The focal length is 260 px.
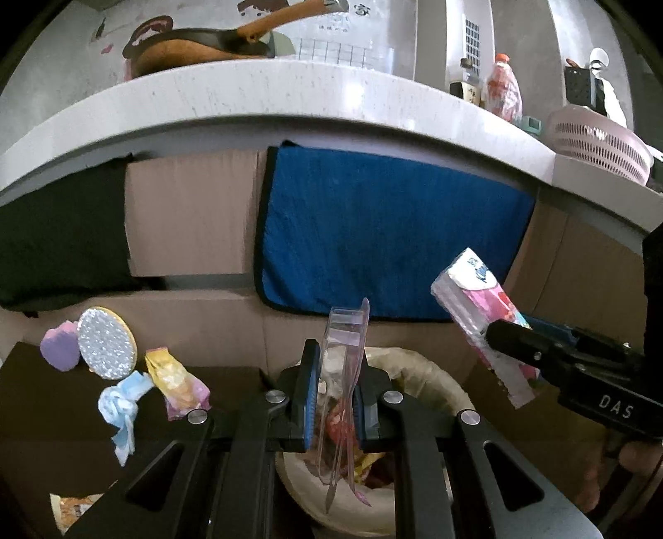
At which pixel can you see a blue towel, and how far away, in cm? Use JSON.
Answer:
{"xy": [385, 232], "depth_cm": 26.2}

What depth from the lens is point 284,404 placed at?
75mm

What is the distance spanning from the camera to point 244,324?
29.1 centimetres

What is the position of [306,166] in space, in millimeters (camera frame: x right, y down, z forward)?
(-23, -103, 215)

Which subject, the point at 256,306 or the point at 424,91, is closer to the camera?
the point at 424,91

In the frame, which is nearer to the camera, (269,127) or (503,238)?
(269,127)

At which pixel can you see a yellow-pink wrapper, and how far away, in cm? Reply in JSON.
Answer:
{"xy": [176, 381], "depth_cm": 24.8}

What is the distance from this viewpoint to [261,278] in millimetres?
256

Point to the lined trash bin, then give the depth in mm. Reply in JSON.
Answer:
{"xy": [418, 373], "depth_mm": 320}

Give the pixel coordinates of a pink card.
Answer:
(342, 373)

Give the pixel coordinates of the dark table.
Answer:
(49, 414)

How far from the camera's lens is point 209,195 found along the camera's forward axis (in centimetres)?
21.3

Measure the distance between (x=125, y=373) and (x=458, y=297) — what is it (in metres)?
0.396

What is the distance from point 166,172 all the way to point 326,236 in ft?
0.570

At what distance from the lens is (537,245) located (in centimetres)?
31.3

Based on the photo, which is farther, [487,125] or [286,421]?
[487,125]

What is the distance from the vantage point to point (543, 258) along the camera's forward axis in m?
0.304

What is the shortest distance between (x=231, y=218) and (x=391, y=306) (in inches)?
8.41

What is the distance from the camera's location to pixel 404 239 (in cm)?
27.1

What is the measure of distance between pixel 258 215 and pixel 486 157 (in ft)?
0.893

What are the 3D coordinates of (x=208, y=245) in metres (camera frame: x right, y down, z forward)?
(-0.126, -0.034, 0.236)

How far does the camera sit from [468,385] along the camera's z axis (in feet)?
1.558

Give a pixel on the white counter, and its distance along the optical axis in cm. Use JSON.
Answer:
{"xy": [290, 95], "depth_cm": 16.4}
